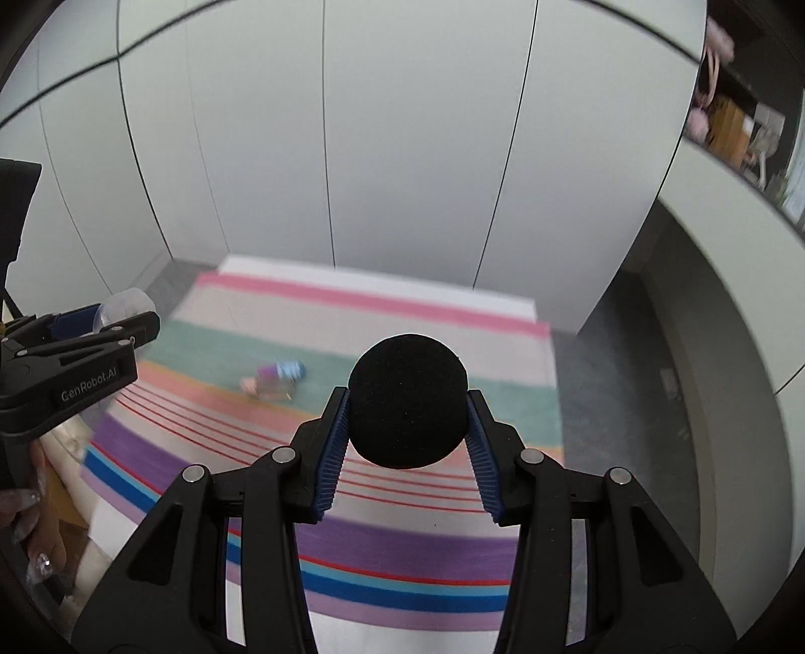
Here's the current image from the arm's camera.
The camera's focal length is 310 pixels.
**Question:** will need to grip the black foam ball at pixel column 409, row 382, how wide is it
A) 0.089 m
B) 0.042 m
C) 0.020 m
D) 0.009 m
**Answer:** B)

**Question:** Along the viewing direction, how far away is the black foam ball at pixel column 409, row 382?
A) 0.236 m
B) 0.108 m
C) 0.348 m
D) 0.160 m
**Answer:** B)

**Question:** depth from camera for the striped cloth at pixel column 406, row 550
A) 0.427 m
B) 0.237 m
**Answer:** B)

